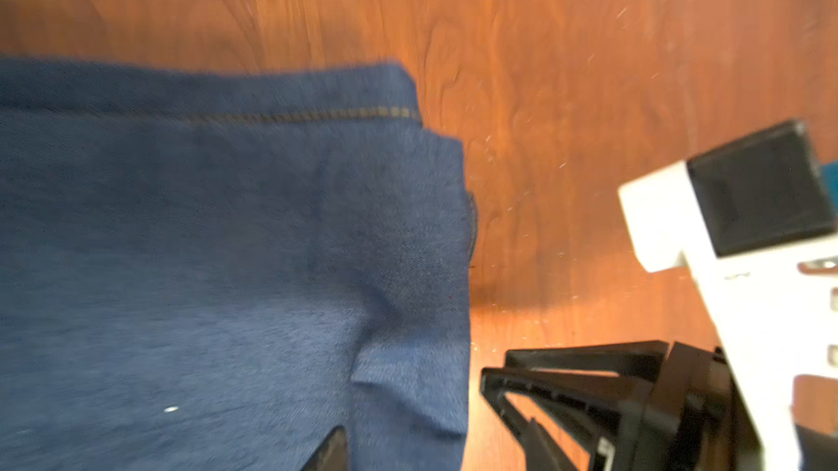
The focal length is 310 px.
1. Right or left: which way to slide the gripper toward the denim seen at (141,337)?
It's left for the denim seen at (141,337).
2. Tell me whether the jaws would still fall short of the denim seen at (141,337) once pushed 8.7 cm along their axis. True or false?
false
